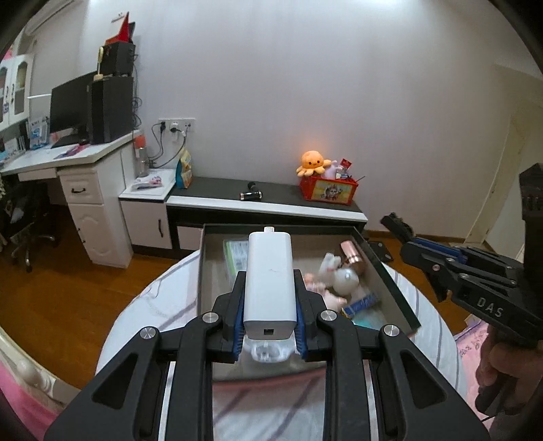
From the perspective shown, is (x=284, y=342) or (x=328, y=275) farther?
(x=328, y=275)

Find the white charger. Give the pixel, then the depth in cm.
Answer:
(270, 271), 9.5 cm

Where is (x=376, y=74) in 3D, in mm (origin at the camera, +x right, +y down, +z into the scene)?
(737, -997, 990)

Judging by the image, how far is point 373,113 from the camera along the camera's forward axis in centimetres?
115.8

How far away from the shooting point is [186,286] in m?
0.282

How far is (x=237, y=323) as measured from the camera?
78 mm

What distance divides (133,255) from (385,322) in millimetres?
1402

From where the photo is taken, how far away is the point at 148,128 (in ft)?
3.569

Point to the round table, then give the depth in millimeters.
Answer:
(160,298), 255 millimeters

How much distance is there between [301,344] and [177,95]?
136.5 centimetres

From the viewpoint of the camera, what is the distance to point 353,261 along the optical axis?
318mm

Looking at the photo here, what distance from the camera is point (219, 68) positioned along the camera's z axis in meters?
0.949

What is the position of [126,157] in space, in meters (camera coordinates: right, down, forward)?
(-0.807, -0.381, 0.971)

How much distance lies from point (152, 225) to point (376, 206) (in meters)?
1.673

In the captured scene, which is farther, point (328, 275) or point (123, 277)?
point (123, 277)

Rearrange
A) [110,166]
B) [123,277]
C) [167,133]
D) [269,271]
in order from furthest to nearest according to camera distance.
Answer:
[167,133]
[123,277]
[110,166]
[269,271]

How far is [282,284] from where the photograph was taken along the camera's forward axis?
90 millimetres

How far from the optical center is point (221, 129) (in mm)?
1174

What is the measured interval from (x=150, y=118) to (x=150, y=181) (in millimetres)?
429
